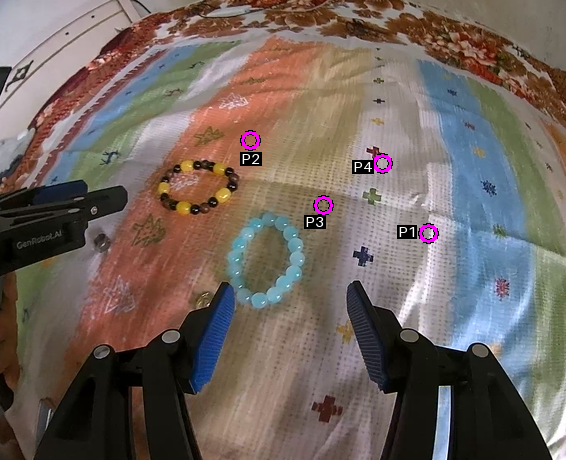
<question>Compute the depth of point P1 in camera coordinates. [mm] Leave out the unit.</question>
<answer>186</answer>
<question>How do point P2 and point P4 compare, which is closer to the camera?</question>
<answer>point P4</answer>
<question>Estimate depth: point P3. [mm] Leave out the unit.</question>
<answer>209</answer>
